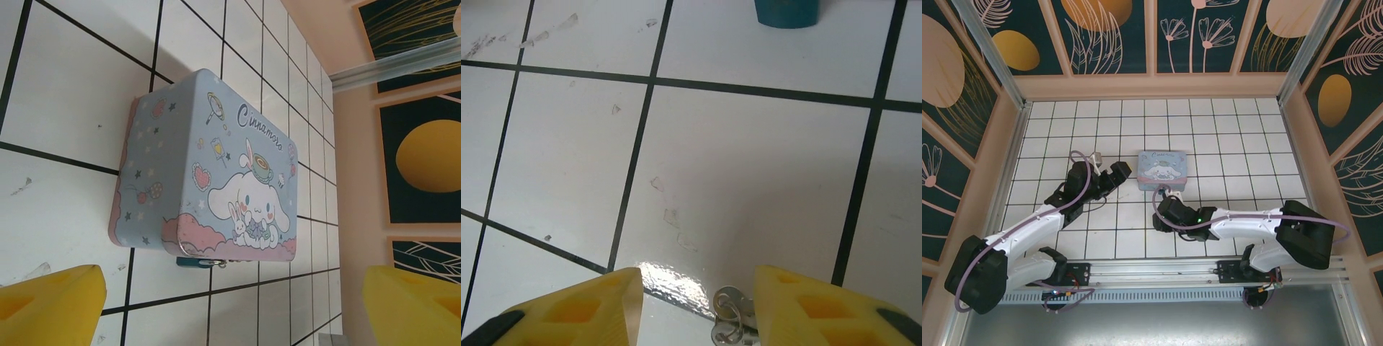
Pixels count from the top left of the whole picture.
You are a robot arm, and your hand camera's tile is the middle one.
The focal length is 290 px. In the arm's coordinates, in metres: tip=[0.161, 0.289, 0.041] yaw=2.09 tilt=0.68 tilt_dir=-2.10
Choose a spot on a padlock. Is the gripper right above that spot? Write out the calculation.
Padlock: at (733, 319)
Going straight down, the gripper lands at: (724, 263)
Error right in the picture: about 0.003 m
Error up in the picture: about -0.023 m
Picture right, in the arm's axes = (cos(yaw), sin(yaw)) = (cos(2.09), sin(2.09)) = (-0.496, 0.868)
Picture up, in the arm's axes = (-sin(yaw), cos(yaw)) = (-0.868, -0.496)
Move = error right * picture right + error up * picture up = 0.003 * (-0.496, 0.868) + (-0.023) * (-0.868, -0.496) = (0.018, 0.014) m
New position = tip + move = (0.161, 0.289) + (0.018, 0.014) = (0.179, 0.303) m
Distance to move = sqrt(0.018^2 + 0.014^2) = 0.023 m
Lined up (within 0.02 m)? 0.023 >= 0.02, so no
